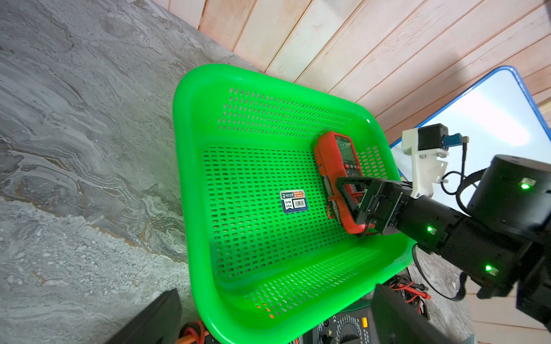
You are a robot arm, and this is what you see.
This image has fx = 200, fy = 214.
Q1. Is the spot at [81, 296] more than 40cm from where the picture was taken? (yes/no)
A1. no

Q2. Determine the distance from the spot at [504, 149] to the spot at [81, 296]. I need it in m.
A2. ~0.615m

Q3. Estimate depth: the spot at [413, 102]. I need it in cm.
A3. ~46.2cm

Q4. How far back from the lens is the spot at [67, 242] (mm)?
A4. ~185mm

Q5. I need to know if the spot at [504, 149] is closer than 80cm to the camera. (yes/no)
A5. yes

